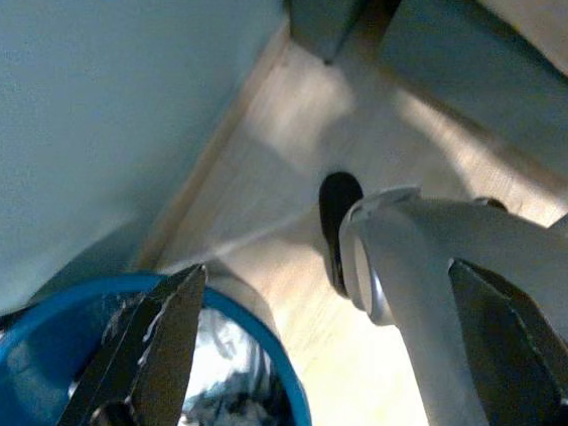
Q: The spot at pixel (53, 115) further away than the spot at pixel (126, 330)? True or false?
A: true
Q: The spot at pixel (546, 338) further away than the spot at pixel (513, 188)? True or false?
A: false
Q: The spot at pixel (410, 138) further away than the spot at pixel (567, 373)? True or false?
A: true
